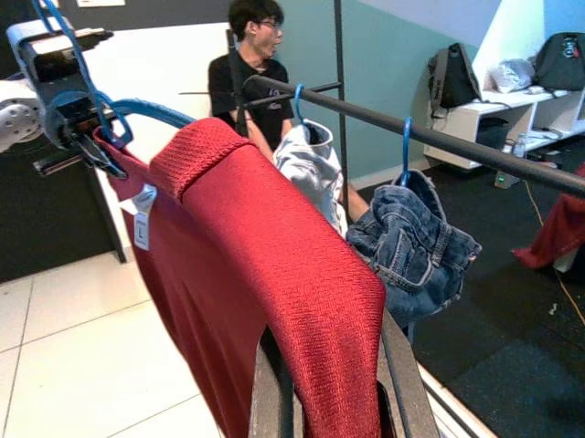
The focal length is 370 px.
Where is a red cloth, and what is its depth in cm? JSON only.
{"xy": [244, 257], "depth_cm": 8.9}
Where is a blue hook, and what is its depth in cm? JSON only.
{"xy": [407, 134], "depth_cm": 41.0}
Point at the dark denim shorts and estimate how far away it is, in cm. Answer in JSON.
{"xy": [419, 255], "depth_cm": 42.0}
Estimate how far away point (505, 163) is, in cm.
35.0
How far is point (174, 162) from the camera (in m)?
0.12
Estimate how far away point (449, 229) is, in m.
0.42
